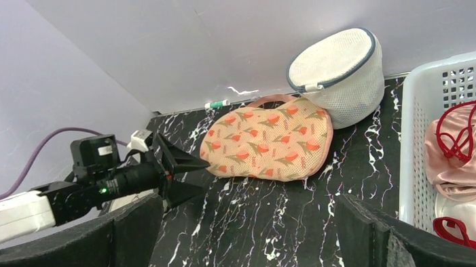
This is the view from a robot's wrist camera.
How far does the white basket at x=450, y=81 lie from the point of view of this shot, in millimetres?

From the viewpoint of this photo, the white basket at x=450, y=81 is 432 mm away.

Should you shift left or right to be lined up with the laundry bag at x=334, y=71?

To line up with the laundry bag at x=334, y=71, the gripper must shift right.

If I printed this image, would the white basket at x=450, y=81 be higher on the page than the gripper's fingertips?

Yes.

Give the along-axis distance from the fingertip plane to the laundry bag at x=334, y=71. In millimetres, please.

Moving straight along its axis, the tool tip reaches the level of the laundry bag at x=334, y=71 after 346 mm.

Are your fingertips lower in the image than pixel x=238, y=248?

No.

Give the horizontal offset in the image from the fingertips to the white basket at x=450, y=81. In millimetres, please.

Relative to the jaws, the side-to-side position of the white basket at x=450, y=81 is 290 mm to the right.

